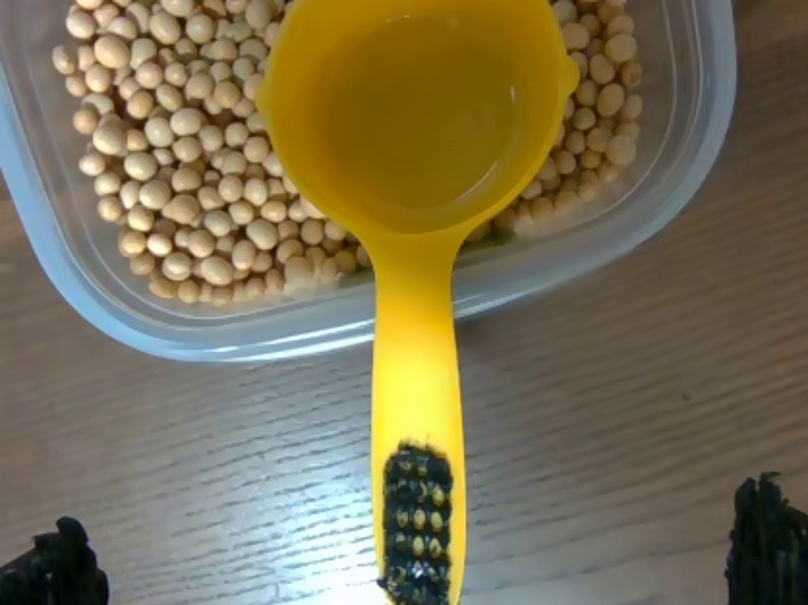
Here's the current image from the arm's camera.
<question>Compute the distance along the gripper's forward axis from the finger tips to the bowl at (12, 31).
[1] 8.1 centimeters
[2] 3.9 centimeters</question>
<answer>[1]</answer>
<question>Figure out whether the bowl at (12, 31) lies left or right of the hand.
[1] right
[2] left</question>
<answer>[2]</answer>
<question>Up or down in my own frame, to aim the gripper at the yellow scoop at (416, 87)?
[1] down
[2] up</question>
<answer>[2]</answer>
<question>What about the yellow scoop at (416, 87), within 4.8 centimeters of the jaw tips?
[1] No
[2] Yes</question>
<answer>[1]</answer>
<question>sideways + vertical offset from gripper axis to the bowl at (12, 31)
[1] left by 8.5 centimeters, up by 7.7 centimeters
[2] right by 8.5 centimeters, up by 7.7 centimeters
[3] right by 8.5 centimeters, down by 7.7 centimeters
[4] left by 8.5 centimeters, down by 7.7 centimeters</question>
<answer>[1]</answer>
